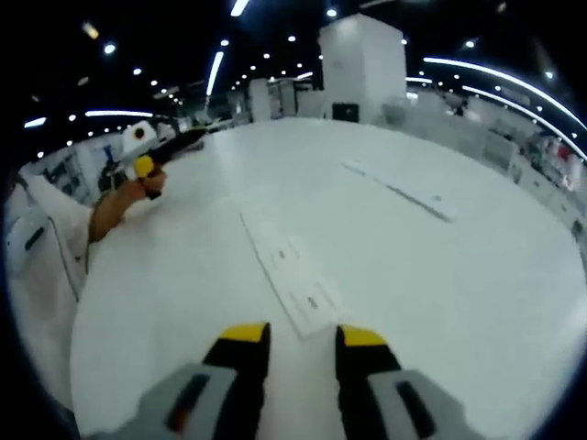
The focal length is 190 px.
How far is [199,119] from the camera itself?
3962 millimetres

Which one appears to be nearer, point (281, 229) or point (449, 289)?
point (449, 289)

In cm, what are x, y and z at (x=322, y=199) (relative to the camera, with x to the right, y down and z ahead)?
(3.0, -5.2, 26.8)

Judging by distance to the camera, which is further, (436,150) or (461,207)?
(436,150)

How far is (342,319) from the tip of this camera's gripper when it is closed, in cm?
2.1

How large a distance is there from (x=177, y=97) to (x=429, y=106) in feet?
18.780

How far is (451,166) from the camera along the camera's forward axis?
0.384 meters

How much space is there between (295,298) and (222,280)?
0.074 m

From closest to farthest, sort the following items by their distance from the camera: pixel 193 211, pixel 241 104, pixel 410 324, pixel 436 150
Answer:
pixel 410 324
pixel 193 211
pixel 436 150
pixel 241 104

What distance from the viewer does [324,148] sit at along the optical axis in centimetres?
49.6

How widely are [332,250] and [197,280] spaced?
0.140m

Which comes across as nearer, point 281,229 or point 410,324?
point 410,324

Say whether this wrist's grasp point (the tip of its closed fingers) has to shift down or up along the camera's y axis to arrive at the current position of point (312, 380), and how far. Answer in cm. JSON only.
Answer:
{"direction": "down", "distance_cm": 3.7}

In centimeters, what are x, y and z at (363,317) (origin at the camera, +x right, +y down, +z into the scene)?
(4.7, 6.1, 13.1)

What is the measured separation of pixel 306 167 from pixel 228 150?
405 mm

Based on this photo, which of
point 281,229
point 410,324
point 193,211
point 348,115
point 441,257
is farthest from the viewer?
point 348,115

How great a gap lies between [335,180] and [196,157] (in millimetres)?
626

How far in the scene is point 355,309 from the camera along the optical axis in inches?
5.40

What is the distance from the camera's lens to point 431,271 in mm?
152

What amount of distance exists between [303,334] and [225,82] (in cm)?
573.5

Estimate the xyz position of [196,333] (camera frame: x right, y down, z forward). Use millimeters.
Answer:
(-86, 79, 127)

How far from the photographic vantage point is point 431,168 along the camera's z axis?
363 mm

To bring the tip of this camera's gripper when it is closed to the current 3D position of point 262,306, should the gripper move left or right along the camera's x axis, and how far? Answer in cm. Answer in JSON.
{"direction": "left", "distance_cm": 4.2}

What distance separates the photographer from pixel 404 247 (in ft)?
0.597

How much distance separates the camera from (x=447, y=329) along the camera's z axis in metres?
0.106

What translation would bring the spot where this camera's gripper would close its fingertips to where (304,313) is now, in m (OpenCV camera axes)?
(-0.009, 0.003, 0.012)

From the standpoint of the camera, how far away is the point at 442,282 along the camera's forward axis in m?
0.140
